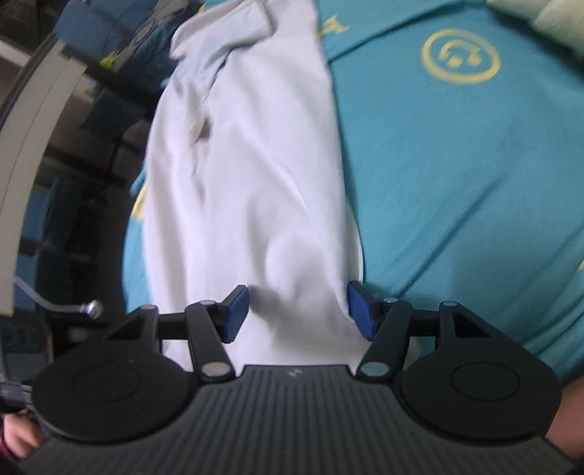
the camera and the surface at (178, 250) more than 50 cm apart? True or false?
False.

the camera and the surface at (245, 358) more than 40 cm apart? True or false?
False.

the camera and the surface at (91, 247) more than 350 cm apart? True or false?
False.

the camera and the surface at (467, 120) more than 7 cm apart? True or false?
True.

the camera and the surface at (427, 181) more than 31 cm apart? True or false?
False.

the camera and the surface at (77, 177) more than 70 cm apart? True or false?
True.

